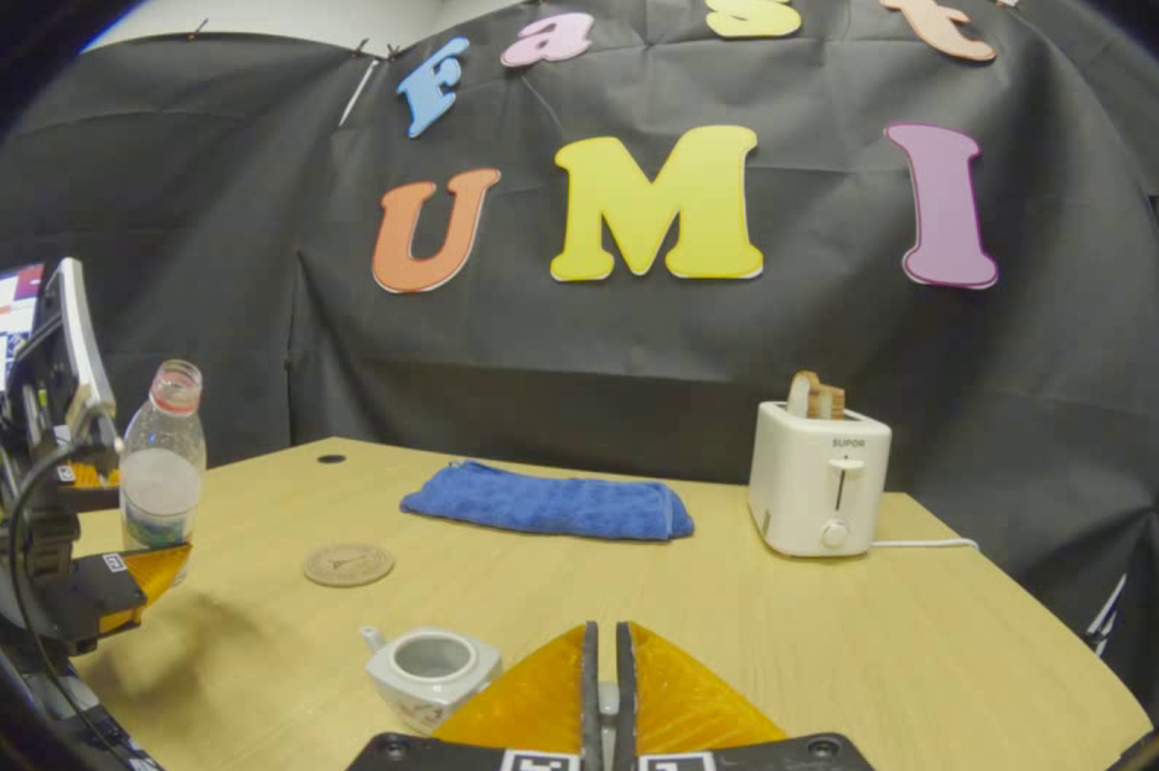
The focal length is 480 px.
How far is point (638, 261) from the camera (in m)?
0.759
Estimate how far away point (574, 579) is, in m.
0.444
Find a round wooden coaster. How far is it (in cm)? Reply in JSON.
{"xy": [345, 565], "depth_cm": 41.4}
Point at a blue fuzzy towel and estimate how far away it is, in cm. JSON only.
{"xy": [481, 494], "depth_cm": 60.6}
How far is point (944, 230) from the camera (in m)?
0.510
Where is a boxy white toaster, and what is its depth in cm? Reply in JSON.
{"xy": [820, 458], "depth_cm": 46.6}
